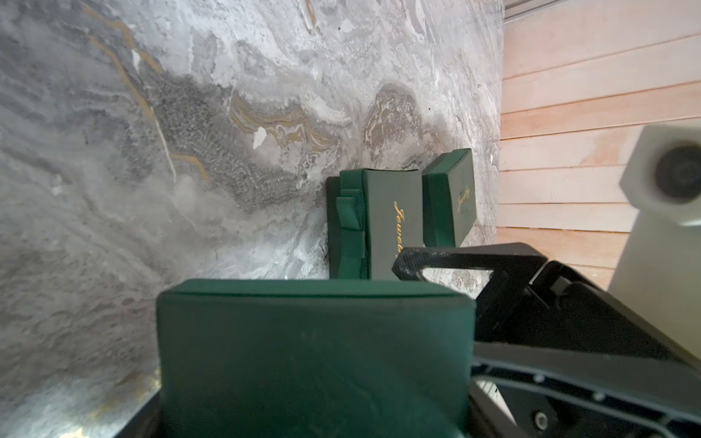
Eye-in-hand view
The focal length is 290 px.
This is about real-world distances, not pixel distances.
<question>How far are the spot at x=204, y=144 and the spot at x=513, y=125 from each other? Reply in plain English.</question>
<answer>Somewhere around 27.7 inches.</answer>
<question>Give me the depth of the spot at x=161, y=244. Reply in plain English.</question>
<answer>The camera is 4.5 inches from the spot at x=161, y=244.</answer>
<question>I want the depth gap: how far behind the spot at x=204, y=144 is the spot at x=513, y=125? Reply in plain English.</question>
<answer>Roughly 21.4 inches.</answer>
